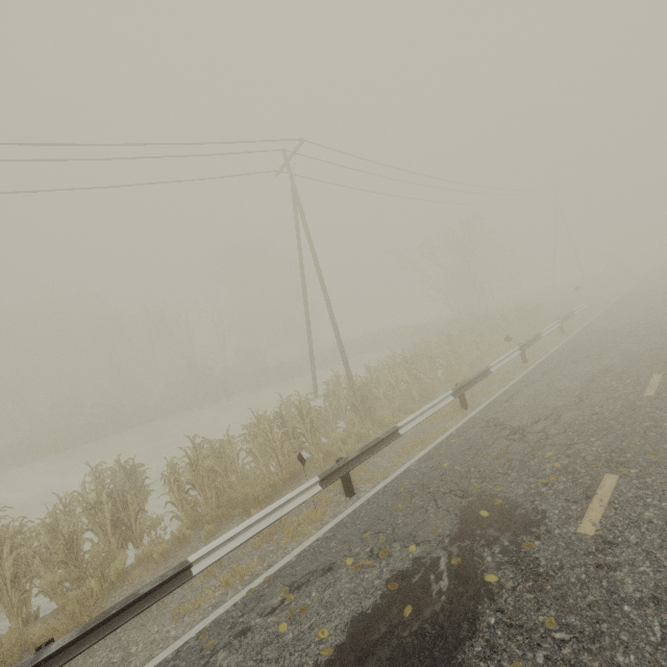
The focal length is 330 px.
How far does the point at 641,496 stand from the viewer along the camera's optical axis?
4.64 meters

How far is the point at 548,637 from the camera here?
3223mm

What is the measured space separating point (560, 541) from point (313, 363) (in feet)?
49.1

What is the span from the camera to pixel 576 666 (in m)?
2.94

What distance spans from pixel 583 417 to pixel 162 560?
9.45m

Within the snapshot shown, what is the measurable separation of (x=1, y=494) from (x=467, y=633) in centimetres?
2489

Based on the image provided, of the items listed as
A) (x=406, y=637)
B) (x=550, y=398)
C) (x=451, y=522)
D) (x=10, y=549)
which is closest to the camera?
(x=406, y=637)

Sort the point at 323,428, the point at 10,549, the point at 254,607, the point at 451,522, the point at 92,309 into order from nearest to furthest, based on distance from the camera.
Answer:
the point at 254,607
the point at 451,522
the point at 10,549
the point at 323,428
the point at 92,309

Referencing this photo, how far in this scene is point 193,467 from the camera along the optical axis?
8.14 m

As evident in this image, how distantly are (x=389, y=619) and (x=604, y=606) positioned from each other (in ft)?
7.32

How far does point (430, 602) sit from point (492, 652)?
0.82 m

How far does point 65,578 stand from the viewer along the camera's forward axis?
6438 mm

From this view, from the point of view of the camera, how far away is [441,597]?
3.97 metres

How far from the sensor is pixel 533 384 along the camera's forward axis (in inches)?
411

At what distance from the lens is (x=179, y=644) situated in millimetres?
4488

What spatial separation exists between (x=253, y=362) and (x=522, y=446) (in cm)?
3182

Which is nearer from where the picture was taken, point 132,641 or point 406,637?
point 406,637

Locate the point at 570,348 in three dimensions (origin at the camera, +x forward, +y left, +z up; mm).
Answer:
(13211, -9392, -599)

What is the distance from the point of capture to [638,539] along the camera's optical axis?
13.1ft

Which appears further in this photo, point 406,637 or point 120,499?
point 120,499

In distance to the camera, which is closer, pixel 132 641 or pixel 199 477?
pixel 132 641

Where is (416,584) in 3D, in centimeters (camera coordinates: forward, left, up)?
(426, -106, -320)
